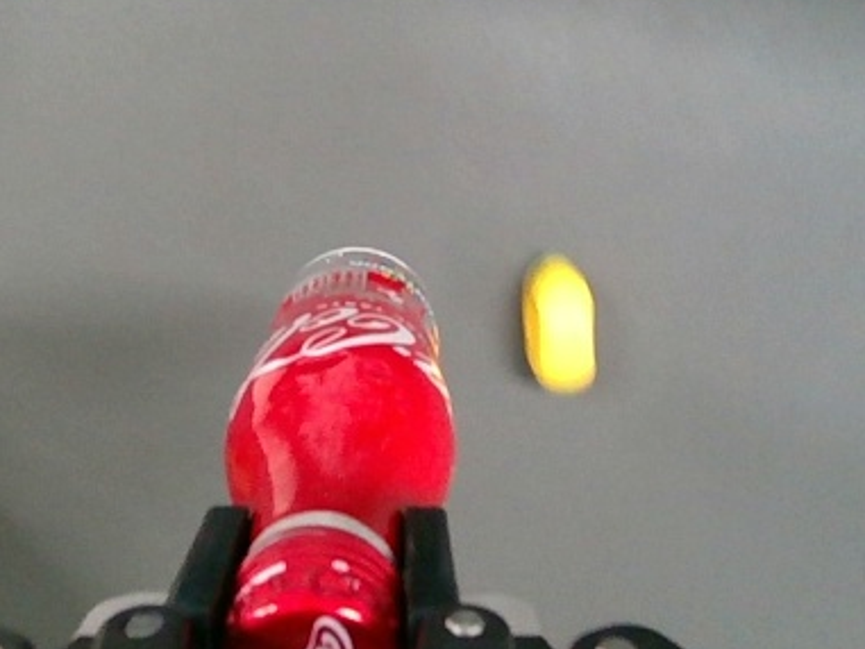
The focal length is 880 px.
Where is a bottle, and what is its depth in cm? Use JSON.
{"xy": [341, 427], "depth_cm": 16.2}
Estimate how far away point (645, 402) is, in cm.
62.6
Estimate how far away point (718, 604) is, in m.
0.65
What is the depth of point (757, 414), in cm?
62.6
